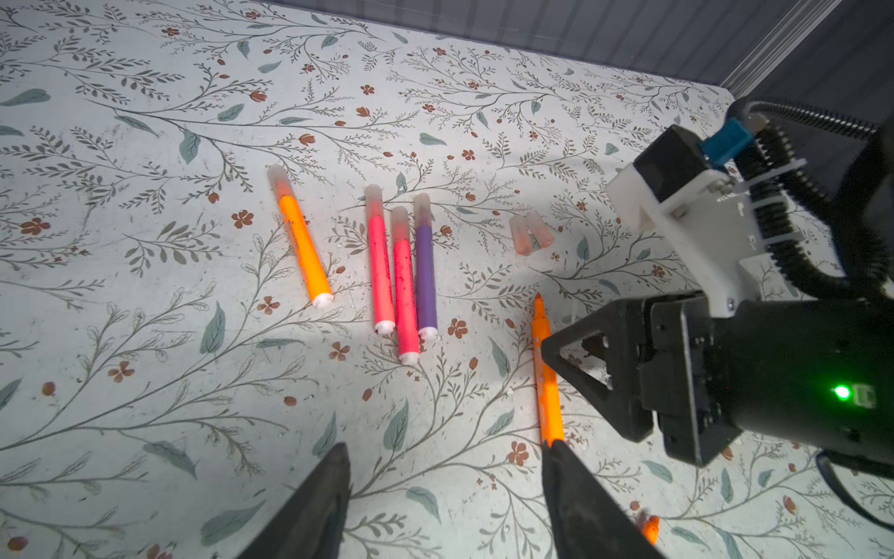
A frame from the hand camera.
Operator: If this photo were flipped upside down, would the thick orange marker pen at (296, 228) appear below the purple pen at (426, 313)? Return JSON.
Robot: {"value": "yes"}
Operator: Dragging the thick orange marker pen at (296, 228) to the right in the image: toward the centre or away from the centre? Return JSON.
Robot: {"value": "toward the centre"}
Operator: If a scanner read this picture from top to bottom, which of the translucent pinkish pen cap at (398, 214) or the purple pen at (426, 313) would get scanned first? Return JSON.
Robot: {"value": "the translucent pinkish pen cap"}
